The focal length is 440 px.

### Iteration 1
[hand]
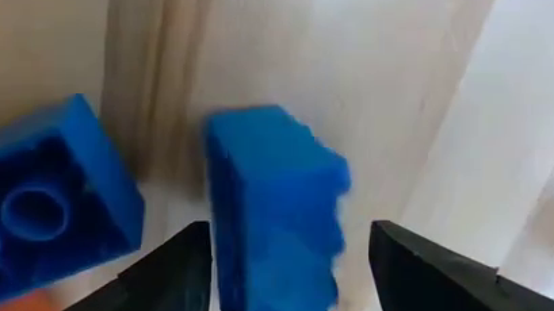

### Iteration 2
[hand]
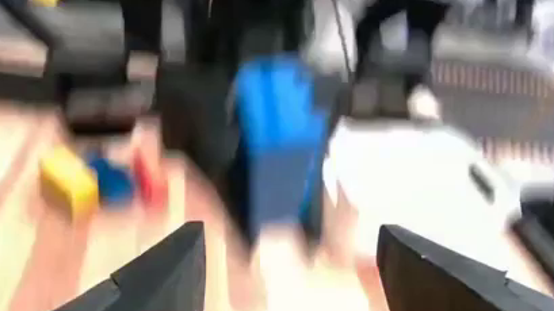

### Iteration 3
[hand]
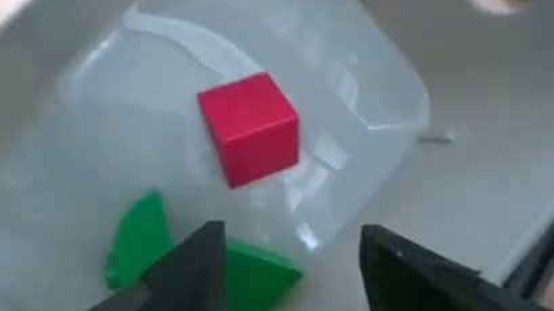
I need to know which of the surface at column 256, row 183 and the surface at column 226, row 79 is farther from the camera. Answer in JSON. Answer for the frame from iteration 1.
{"estimate": "surface at column 226, row 79"}

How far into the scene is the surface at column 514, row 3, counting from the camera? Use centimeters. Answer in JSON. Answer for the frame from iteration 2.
{"estimate_cm": 423.1}

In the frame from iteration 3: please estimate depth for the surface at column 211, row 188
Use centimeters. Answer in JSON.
{"estimate_cm": 17.5}

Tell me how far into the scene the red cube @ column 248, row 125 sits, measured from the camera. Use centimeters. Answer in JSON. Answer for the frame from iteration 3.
{"estimate_cm": 15.8}

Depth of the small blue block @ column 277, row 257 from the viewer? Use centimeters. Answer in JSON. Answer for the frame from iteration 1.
{"estimate_cm": 8.8}

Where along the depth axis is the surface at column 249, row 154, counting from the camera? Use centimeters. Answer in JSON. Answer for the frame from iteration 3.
{"estimate_cm": 16.2}

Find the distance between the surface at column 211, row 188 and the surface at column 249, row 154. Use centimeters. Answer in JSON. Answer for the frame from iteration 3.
{"estimate_cm": 2.5}

